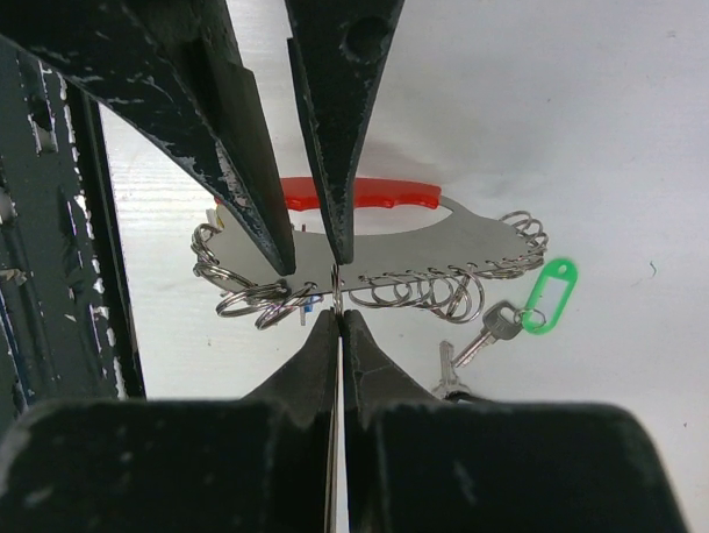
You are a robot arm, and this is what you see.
Depth to the red handle at pixel x=366, y=193, please. In mm, please. Leave out the unit.
234
I need to know: is the spot at x=507, y=407 over 20 millimetres from the camera? True or false?
true
What's farther from the viewpoint: the spot at x=48, y=70 or the spot at x=178, y=42?
spot at x=48, y=70
